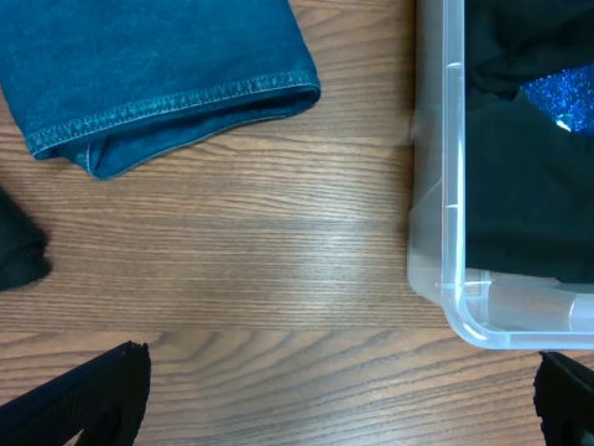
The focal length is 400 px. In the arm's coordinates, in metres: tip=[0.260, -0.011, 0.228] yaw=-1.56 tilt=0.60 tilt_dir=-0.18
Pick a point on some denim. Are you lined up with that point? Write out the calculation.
Denim: pixel (131, 74)
Going straight down, the gripper lands at: (301, 302)
Offset right in the picture ≈ -0.125 m
Offset up in the picture ≈ 0.159 m
Picture right, in the arm's axes = (cos(yaw), sin(yaw)) = (cos(-1.56), sin(-1.56)) = (0.011, -1.000)
Picture up, in the arm's axes = (-sin(yaw), cos(yaw)) = (1.000, 0.011)
Move = offset right * picture right + offset up * picture up = -0.125 * (0.011, -1.000) + 0.159 * (1.000, 0.011) = (0.158, 0.127) m
New position = tip + move = (0.260, -0.011) + (0.158, 0.127) = (0.418, 0.116) m
Distance to move = sqrt(0.158^2 + 0.127^2) = 0.203 m
Lined up (within 0.02 m)? 0.203 >= 0.02, so no
